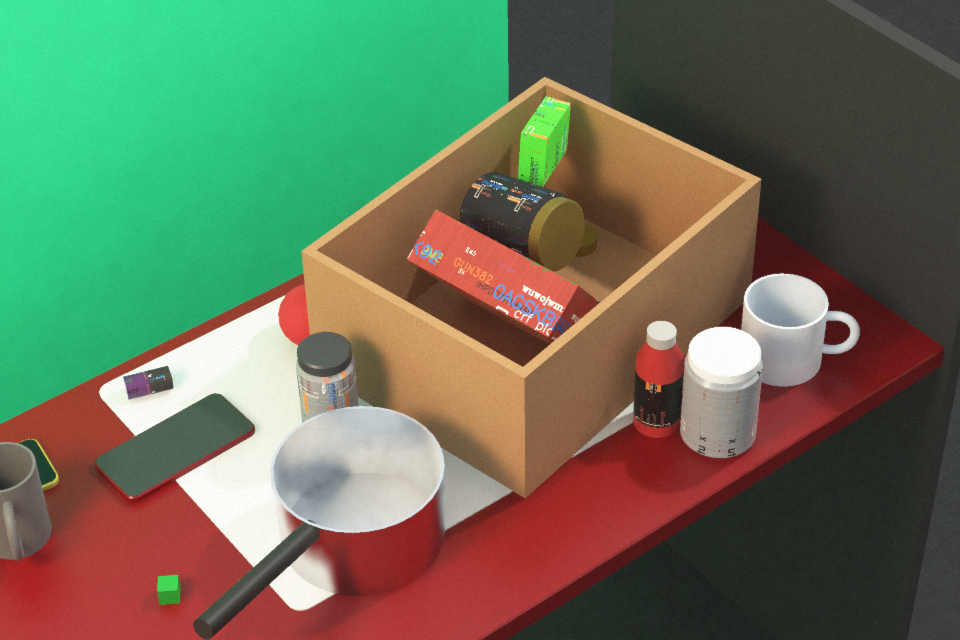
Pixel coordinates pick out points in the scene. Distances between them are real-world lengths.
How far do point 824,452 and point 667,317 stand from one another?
0.455m

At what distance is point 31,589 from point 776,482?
1.038m

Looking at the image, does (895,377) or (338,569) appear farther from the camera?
(895,377)

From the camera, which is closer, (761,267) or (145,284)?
(761,267)

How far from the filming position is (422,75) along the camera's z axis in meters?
2.649

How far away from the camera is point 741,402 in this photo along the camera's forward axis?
80.59 inches

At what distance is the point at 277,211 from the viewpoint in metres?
2.614

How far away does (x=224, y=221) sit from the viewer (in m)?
2.563

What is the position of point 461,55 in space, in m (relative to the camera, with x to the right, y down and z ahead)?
(-0.024, -0.350, 2.676)

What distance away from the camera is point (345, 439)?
6.746 ft

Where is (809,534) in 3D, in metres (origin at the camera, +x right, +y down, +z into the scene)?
(0.425, 0.276, 2.607)

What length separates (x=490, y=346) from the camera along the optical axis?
7.318ft

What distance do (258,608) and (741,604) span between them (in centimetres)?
104.5

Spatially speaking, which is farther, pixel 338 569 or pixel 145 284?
pixel 145 284

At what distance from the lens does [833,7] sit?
212.7 cm

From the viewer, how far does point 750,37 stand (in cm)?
226.2

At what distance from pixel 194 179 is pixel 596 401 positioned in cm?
66.8
